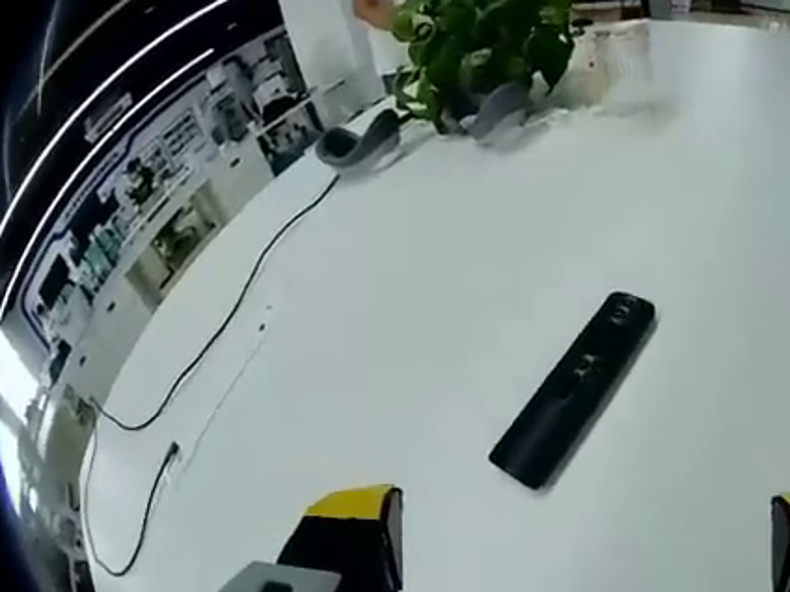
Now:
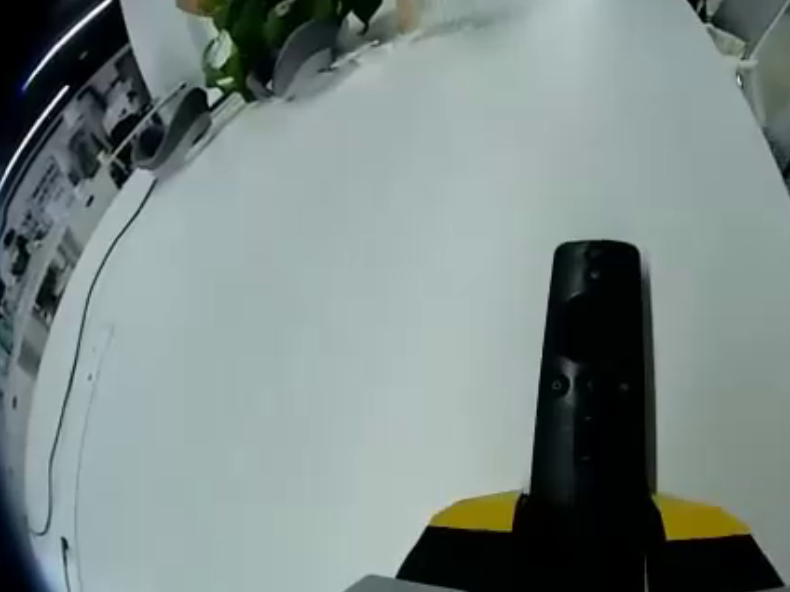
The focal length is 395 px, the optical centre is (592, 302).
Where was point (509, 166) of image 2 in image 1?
[687, 261]
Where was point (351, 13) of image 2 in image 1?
[538, 74]
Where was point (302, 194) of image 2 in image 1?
[515, 242]
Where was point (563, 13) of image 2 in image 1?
[725, 110]
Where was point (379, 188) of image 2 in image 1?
[585, 256]
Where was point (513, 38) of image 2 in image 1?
[685, 133]
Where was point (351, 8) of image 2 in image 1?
[538, 69]
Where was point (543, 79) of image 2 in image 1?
[712, 183]
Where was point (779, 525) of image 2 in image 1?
out of view
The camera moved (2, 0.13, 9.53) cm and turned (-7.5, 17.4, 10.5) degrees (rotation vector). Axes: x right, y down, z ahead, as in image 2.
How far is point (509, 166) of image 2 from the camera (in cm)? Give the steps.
In image 1: (687, 261)
Lens distortion: too large to triangulate
Depth ~ 22.4 cm
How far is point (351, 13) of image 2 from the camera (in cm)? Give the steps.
In image 1: (538, 74)
Lens distortion: too large to triangulate
Depth ~ 37.6 cm
